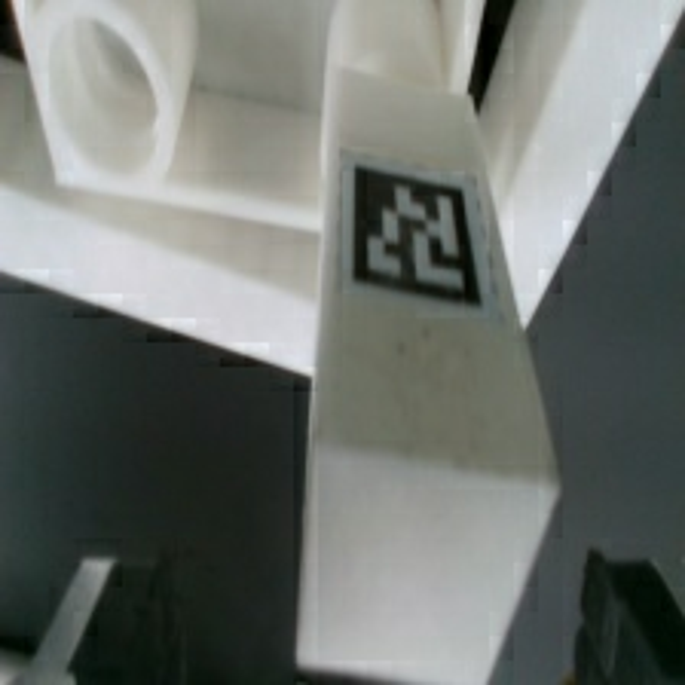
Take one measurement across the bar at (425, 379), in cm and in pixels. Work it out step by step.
Physical size ≈ 3.0 cm
Edge pixels: (317, 374), (537, 385)
Size in the image = √((537 − 317)² + (385 − 374)²) = 220 px
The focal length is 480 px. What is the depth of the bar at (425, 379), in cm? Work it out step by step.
Depth = focal length × physical size ÷ size in the image = 480 × 3.0 ÷ 220 = 6.5 cm
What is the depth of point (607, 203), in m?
0.161
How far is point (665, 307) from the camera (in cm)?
18.2
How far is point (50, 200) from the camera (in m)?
0.131
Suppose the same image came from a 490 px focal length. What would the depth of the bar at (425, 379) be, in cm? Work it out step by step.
Depth = focal length × physical size ÷ size in the image = 490 × 3.0 ÷ 220 = 6.7 cm
